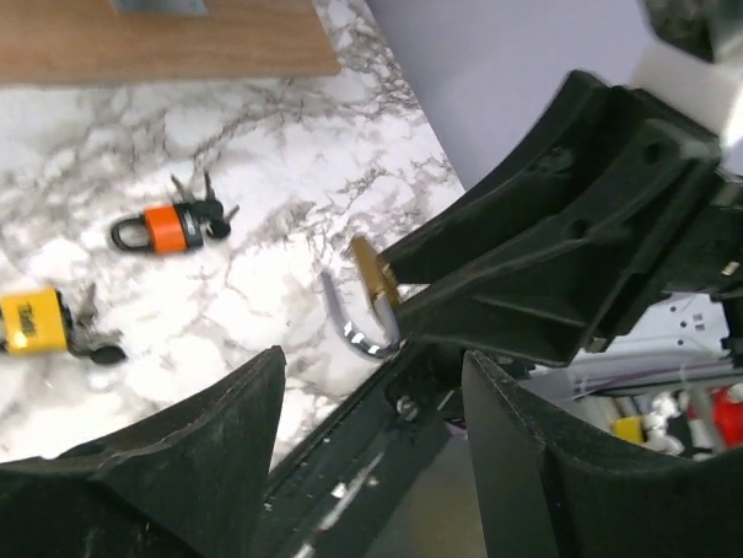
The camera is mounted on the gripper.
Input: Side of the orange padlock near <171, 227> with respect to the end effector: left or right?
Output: left
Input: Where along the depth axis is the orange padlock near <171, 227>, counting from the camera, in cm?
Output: approx. 43.3 cm
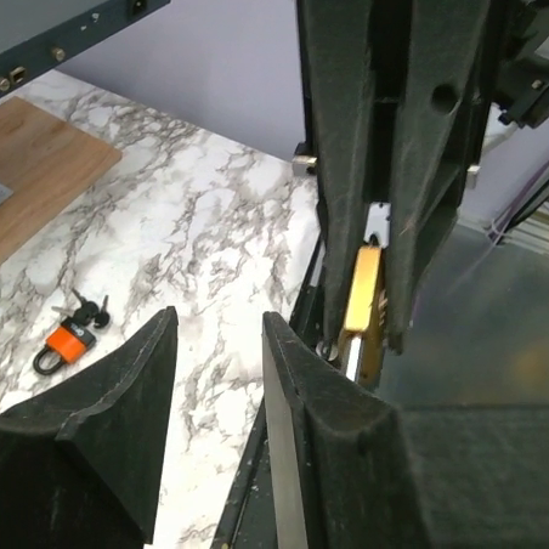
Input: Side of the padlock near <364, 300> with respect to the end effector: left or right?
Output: right
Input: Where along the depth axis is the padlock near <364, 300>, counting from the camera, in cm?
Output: approx. 14.4 cm
